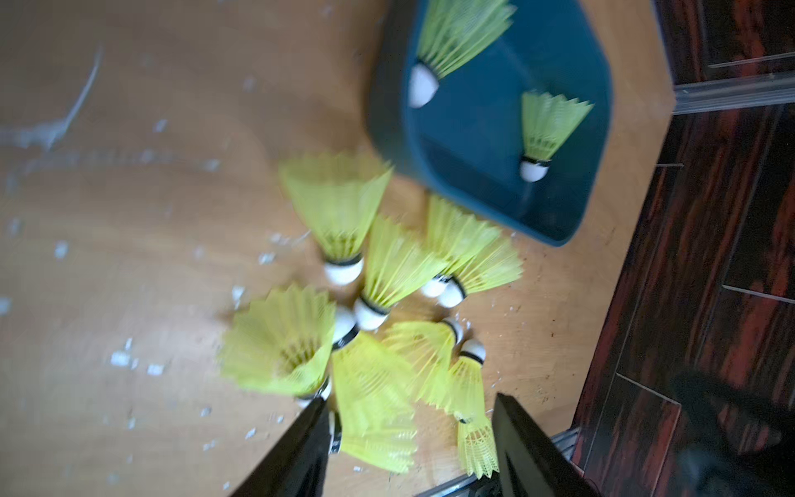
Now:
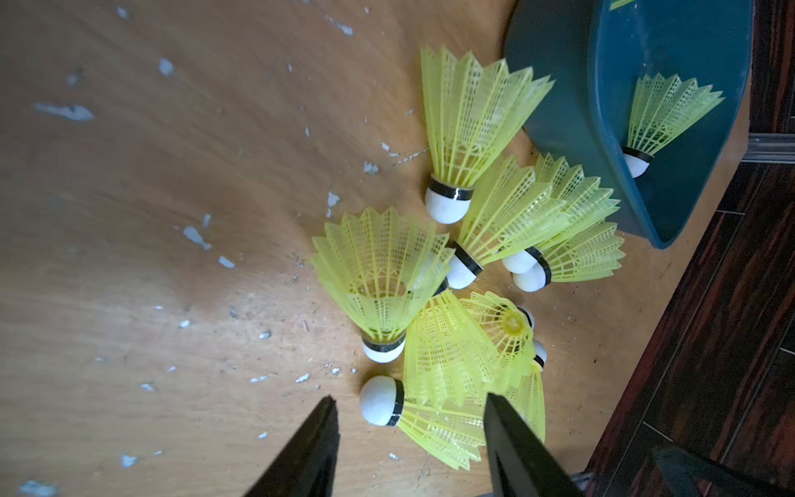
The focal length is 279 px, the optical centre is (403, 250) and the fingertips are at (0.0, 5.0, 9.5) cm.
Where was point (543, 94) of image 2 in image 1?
[385, 182]
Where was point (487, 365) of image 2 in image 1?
[412, 383]
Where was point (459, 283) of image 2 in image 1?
[372, 324]
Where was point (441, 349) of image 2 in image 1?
[368, 380]
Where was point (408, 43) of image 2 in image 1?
[273, 154]
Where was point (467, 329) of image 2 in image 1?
[386, 359]
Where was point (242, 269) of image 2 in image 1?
[169, 369]
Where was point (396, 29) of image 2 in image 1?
[258, 149]
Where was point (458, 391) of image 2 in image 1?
[389, 411]
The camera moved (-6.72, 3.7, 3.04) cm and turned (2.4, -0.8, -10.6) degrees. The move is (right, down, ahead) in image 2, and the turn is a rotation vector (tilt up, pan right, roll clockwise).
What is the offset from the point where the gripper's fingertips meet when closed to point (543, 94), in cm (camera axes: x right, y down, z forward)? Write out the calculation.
Same point in image 1: (385, 182)
Lens distortion: small
Without the rotation = (385, 182) rotated by (-2.4, 0.8, 10.6) degrees = (401, 192)
Parallax in x = 401 - 543 = -142 px
Pixels from centre = 401 - 403 = -2 px
Depth = (focal length * move right - pixels from centre * move ahead) / parallax = (279 * (-6.72) - (-2) * 3.04) / (-142) = (-1874.88 - (-6.08)) / (-142) = -1868.8 / (-142) = 13.2 cm
Right of the camera ≈ 6.5 cm
Down from the camera ≈ -7.0 cm
Offset = (right, down, depth) - fingertips = (6.5, -7.0, 13.2) - (0.0, 5.0, 9.5) = (6.5, -12.0, 3.7) cm
Between the fingers? no
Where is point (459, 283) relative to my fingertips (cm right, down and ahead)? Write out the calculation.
Same point in image 1: (372, 324)
Lens distortion: small
Without the rotation = (372, 324) rotated by (-2.4, 0.8, 10.6) degrees = (361, 330)
Parallax in x = 361 - 459 = -98 px
Pixels from centre = 361 - 403 = -42 px
Depth = (focal length * move right - pixels from centre * move ahead) / parallax = (279 * (-6.72) - (-42) * 3.04) / (-98) = (-1874.88 - (-127.68)) / (-98) = -1747.2 / (-98) = 17.8 cm
Right of the camera = (x - centre x) * depth / focal length = (459 - 403) * 17.8 / 279 = 3.6 cm
Down from the camera = (y - centre y) * depth / focal length = (283 - 250) * 17.8 / 279 = 2.1 cm
Offset = (right, down, depth) - fingertips = (3.6, 2.1, 17.8) - (0.0, 5.0, 9.5) = (3.6, -2.9, 8.3) cm
Between the fingers? no
